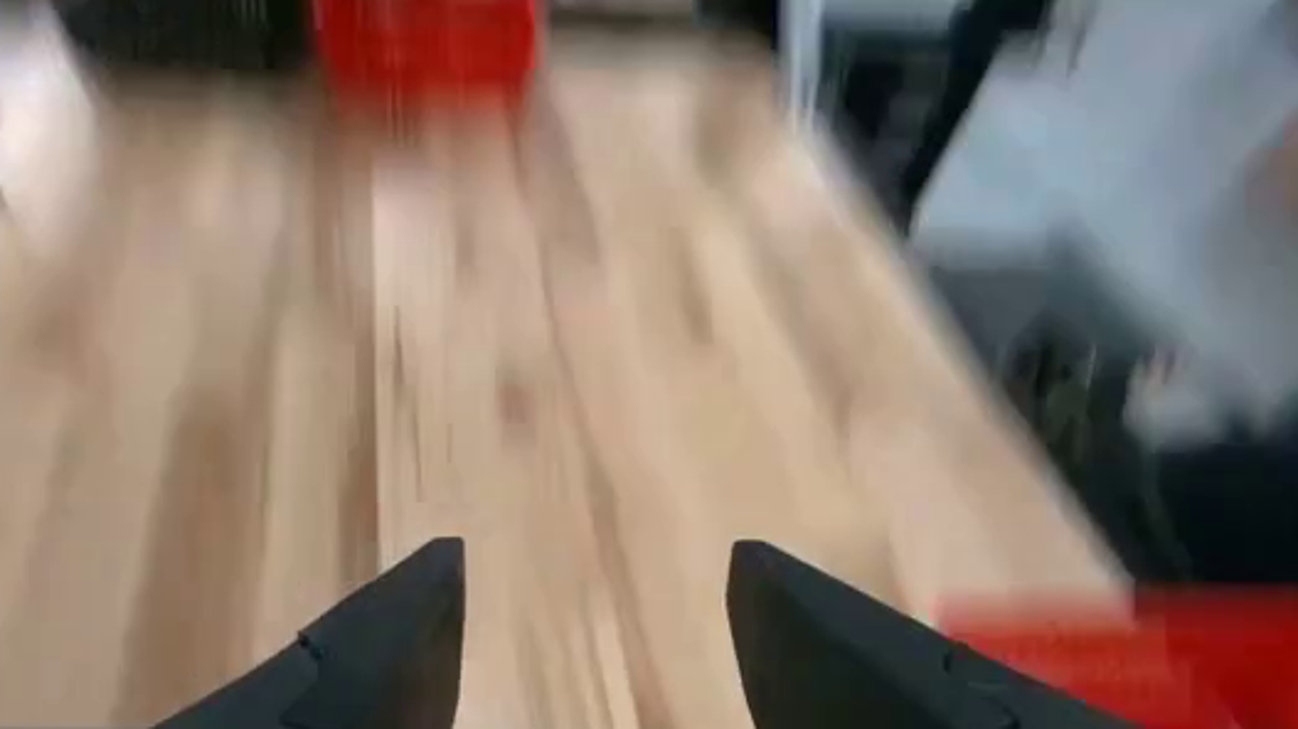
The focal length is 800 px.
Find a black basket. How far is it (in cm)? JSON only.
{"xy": [158, 28], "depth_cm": 49.2}
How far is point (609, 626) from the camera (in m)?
0.31
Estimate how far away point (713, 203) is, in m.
0.52
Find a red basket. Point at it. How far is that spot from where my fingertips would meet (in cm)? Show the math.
Where the fingertips would meet: at (613, 580), depth ≈ 11.0 cm
Red basket: at (412, 43), depth ≈ 54.6 cm
Forward = object depth - fingertip depth = 54.6 - 11.0 = 43.6 cm
Right of the fingertips ≈ -9.8 cm
Down from the fingertips ≈ -29.3 cm
Straight-line distance = √(forward² + right² + down²) = √(43.6² + (-9.8)² + (-29.3)²) = 53.4 cm
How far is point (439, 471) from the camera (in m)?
0.35
